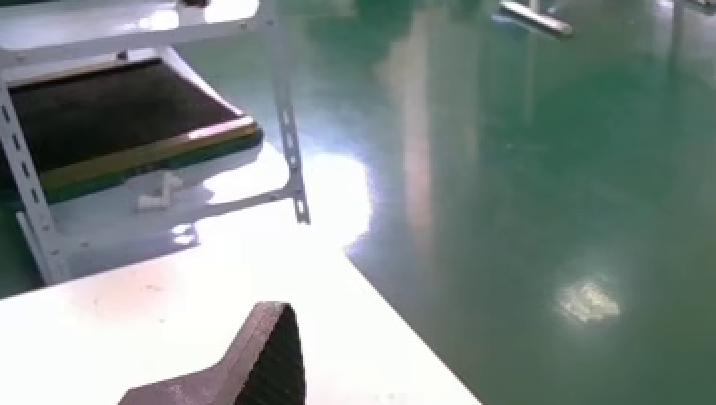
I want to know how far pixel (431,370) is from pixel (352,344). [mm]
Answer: 94 millimeters
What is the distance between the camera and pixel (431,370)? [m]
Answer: 0.876 meters
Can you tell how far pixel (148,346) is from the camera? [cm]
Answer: 94.4 centimeters
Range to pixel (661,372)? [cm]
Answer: 180.5 centimeters
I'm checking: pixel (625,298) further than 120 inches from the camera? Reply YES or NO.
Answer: NO
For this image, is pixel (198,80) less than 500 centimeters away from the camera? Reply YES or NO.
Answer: YES
